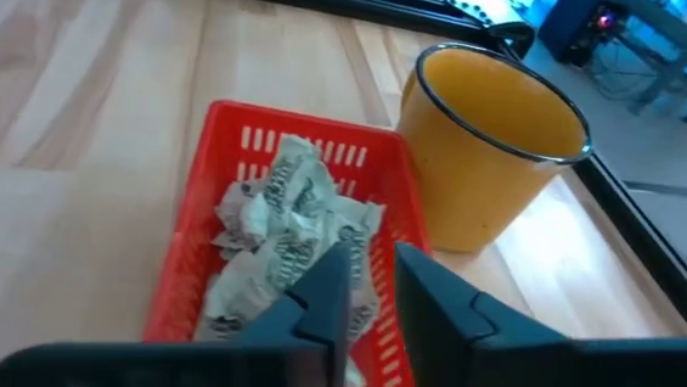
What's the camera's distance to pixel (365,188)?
25.1 cm
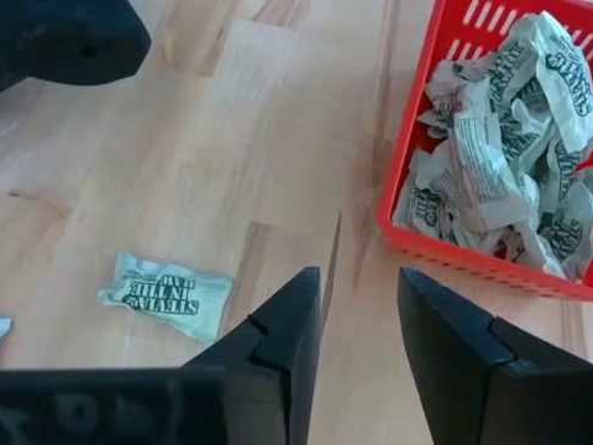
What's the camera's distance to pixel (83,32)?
15.8 cm
